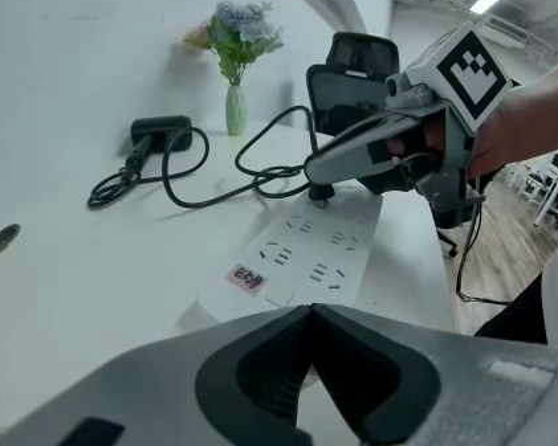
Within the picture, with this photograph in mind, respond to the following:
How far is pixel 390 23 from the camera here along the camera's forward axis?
254.7 centimetres

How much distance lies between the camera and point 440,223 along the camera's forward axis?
36.53 inches

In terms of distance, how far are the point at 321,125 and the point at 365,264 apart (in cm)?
107.7

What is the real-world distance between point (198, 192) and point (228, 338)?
244 mm

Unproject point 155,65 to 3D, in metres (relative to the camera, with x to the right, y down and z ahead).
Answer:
(-0.300, -0.349, 0.354)

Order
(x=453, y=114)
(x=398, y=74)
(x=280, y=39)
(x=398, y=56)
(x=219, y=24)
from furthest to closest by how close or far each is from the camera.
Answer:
(x=398, y=56), (x=280, y=39), (x=219, y=24), (x=398, y=74), (x=453, y=114)

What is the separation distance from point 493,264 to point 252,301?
1.99 metres

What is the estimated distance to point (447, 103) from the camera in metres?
0.10

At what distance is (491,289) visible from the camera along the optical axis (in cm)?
91.2

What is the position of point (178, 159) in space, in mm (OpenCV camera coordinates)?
(-200, -120, 369)

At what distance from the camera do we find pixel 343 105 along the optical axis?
868 mm

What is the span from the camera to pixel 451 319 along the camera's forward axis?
130 mm

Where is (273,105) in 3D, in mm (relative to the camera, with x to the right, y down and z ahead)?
(-38, -541, 835)

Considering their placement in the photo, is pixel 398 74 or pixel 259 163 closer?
pixel 398 74

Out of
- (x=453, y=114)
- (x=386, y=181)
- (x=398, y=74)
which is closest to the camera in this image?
(x=453, y=114)

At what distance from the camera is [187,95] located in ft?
1.53

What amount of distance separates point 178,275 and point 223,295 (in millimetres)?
71

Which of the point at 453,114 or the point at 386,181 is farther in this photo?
the point at 386,181

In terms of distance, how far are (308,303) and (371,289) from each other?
7.4 centimetres

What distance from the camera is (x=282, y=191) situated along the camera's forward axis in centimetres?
29.2

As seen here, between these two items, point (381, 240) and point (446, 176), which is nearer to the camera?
point (446, 176)

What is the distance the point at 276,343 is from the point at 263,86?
885 millimetres

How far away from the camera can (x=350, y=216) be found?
0.649ft
